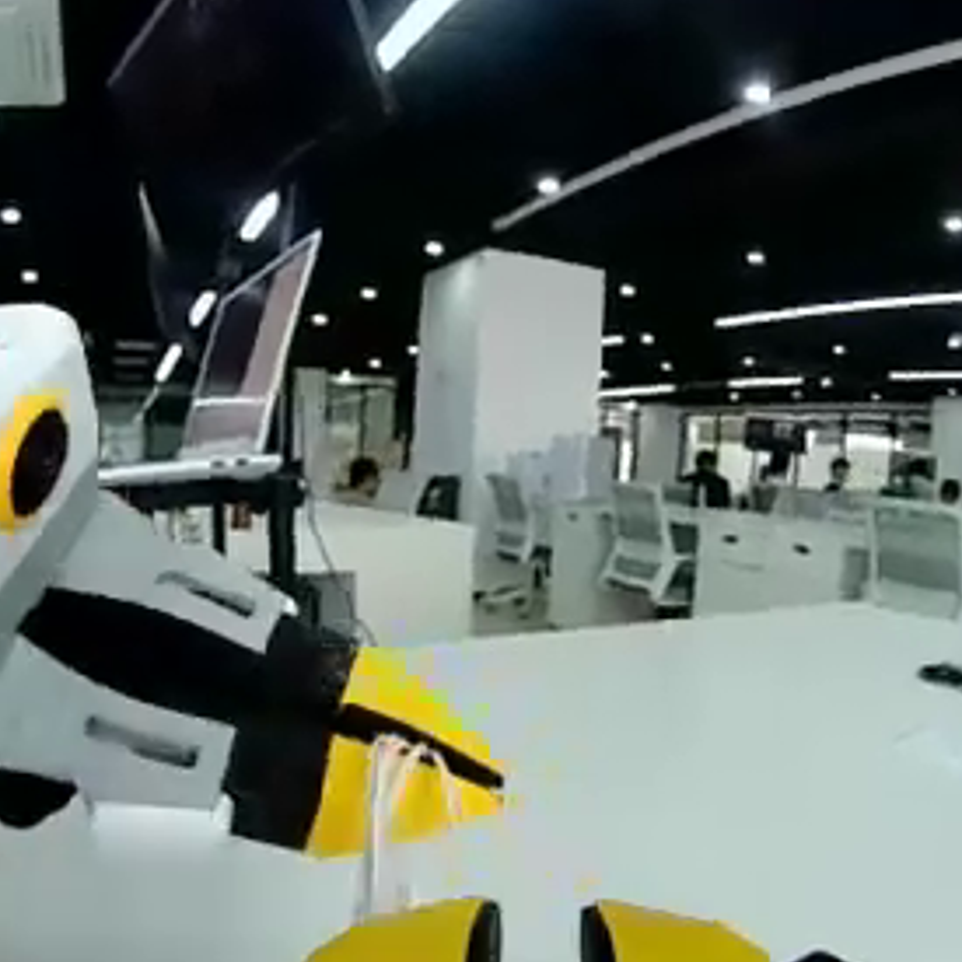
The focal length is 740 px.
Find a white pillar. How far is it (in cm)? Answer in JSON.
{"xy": [512, 320], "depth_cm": 466.6}
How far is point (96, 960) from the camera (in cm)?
21.6
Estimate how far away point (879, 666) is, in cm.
72.0
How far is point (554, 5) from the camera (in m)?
2.25
